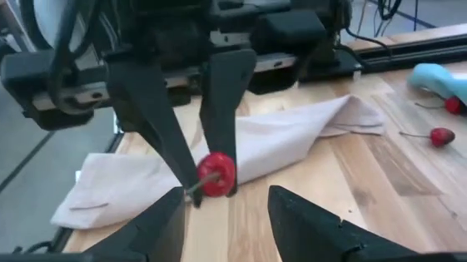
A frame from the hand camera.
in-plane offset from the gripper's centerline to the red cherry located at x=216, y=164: 4mm to the left, 4mm up
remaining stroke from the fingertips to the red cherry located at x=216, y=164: 22mm
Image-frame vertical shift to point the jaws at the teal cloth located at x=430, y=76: up
